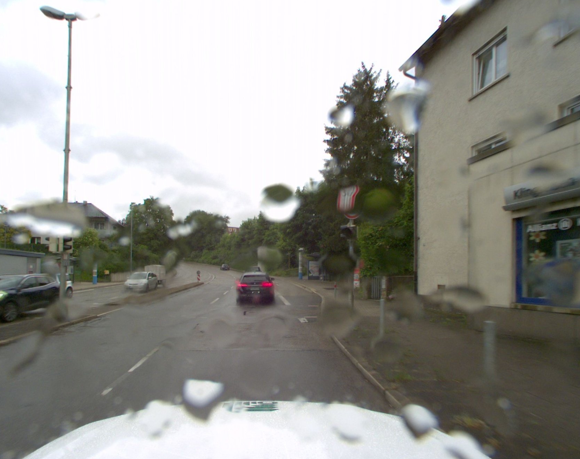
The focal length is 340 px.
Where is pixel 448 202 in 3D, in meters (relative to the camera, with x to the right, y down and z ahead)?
(5.13, -0.79, 12.26)

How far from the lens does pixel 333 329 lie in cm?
844

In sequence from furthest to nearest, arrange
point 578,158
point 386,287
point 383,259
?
point 383,259, point 386,287, point 578,158

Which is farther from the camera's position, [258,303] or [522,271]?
[258,303]

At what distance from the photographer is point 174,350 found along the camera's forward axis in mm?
6368

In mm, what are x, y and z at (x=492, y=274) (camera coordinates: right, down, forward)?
(4250, 995, 7818)

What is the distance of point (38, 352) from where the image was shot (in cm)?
609

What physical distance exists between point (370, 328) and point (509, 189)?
4038 millimetres

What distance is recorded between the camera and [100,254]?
41.5 metres

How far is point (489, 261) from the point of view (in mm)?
7928

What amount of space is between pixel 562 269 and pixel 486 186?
222cm

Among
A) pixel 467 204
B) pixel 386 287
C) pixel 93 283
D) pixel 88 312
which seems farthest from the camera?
pixel 93 283

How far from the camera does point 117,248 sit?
44244 millimetres

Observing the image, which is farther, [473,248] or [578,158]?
[473,248]

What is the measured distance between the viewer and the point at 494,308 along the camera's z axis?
764 centimetres

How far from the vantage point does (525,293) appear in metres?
8.17

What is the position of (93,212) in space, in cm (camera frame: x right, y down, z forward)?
(-3262, -279, 5290)

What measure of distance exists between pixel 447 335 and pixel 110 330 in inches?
334

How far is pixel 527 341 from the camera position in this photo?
6.65 metres

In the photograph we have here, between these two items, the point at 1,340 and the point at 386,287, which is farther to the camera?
the point at 386,287

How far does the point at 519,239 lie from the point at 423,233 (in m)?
5.89

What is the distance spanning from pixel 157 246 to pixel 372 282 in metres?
48.5

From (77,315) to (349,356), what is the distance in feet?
33.2
